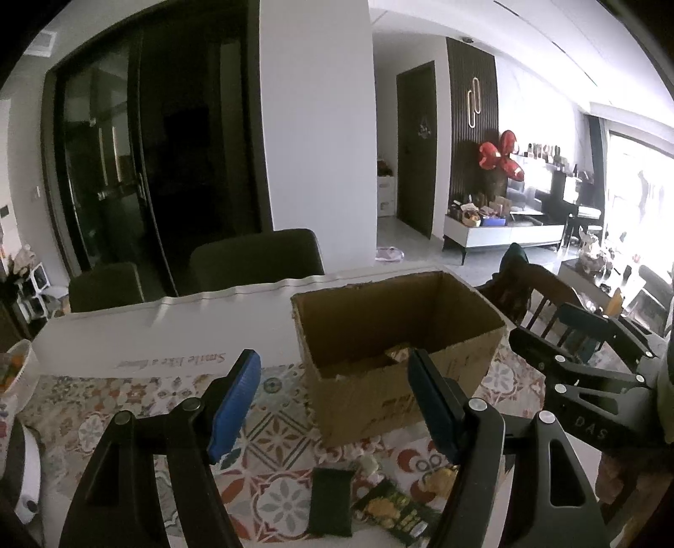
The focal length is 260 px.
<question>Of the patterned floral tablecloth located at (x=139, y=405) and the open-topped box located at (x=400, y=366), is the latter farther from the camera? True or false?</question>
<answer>False.</answer>
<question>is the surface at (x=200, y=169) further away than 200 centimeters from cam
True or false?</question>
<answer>False.</answer>
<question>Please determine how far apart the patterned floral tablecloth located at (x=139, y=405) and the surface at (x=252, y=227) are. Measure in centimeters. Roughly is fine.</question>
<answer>About 128 centimeters.</answer>
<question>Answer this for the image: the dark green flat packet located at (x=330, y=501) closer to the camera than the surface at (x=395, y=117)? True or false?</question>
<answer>True.</answer>
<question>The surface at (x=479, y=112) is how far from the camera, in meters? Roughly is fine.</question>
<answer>About 1.81 meters.</answer>
